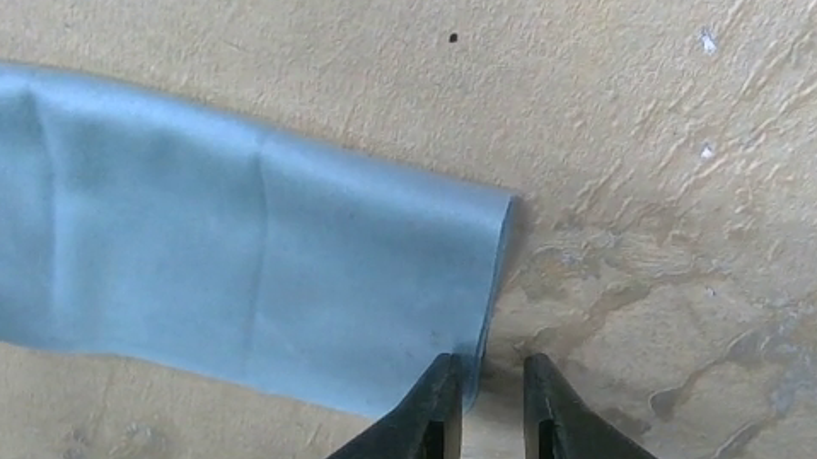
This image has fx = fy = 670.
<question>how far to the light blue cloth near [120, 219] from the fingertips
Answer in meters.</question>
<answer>0.089</answer>
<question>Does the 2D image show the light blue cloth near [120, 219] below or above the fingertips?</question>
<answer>above</answer>
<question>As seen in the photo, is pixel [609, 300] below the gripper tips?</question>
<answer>no</answer>
